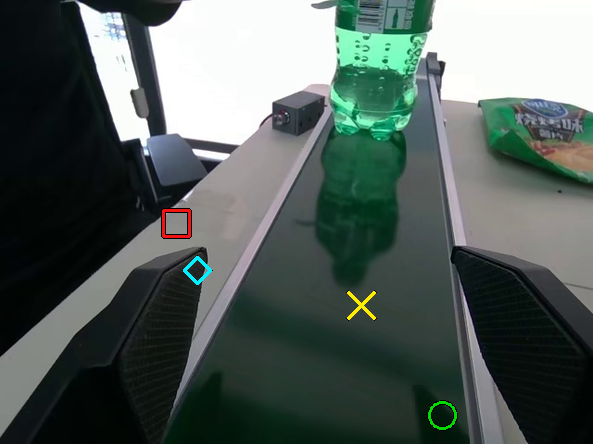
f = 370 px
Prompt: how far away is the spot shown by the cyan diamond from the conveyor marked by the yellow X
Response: around 6 cm

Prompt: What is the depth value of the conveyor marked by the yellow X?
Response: around 13 cm

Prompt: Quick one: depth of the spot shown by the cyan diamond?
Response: around 10 cm

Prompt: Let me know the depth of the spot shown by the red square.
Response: around 30 cm

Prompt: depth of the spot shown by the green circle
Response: around 10 cm

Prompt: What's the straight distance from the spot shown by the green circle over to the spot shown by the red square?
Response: around 25 cm

